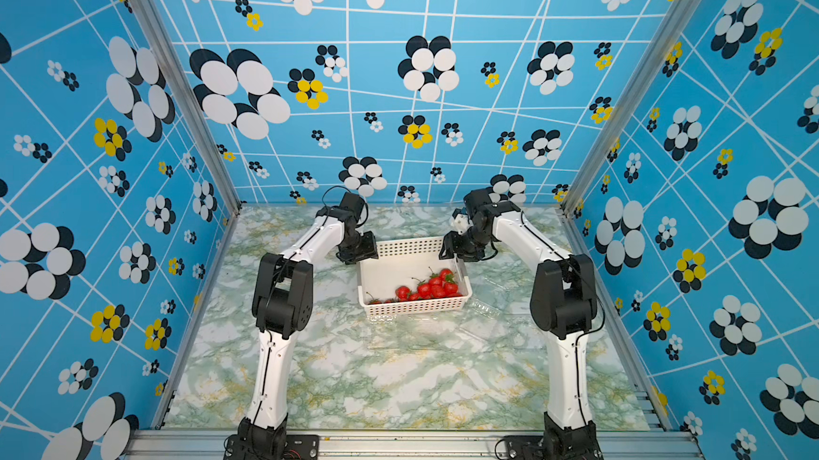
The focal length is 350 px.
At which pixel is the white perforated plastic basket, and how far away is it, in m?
(407, 276), 1.046 m
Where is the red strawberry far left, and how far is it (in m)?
(402, 292), 0.975 m
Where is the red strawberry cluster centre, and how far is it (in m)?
(435, 288), 0.975 m
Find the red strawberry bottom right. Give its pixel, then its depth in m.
(450, 289), 0.985 m
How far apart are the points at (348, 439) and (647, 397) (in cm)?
72.6
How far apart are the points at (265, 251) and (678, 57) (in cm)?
119.0
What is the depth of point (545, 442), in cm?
68.1
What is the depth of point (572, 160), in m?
1.11
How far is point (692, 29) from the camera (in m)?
0.77
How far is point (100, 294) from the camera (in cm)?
68.1
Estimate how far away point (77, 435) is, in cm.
64.5
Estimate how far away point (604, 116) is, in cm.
99.6
